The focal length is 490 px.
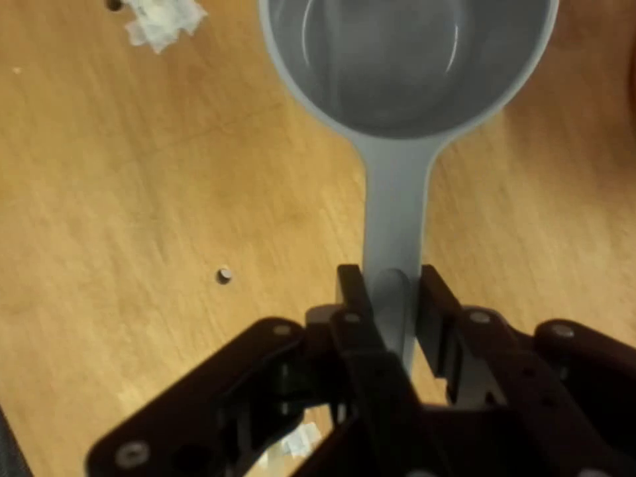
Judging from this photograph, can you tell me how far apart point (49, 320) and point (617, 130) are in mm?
349

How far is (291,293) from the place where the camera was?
28.6 cm

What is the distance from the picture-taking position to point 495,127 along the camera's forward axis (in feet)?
0.938

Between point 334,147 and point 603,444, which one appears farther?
point 334,147

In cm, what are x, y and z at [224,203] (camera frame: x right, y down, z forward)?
(-5.4, -2.0, 27.6)

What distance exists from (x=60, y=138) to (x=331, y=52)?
6.92 inches

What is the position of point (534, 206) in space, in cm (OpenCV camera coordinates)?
(12.8, -1.9, 29.3)

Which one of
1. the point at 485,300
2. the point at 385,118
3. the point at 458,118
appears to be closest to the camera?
the point at 458,118

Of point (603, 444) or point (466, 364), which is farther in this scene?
point (466, 364)

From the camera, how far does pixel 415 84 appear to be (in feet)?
0.568

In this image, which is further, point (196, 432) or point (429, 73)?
point (429, 73)

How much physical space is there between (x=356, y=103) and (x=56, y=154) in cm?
18.4

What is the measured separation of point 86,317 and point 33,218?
0.208ft

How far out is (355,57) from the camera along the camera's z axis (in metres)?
0.169

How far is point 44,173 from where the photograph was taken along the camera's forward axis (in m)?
0.265

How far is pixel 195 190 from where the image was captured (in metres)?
0.274

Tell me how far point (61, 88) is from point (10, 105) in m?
0.029

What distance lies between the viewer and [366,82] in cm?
17.1

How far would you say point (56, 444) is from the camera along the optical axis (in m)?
0.283

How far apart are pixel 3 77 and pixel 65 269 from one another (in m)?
0.110

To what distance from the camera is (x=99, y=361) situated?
28.0 cm

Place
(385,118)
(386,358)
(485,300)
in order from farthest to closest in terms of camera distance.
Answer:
1. (485,300)
2. (385,118)
3. (386,358)

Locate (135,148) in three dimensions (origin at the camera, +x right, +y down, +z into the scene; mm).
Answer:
(-102, -50, 268)
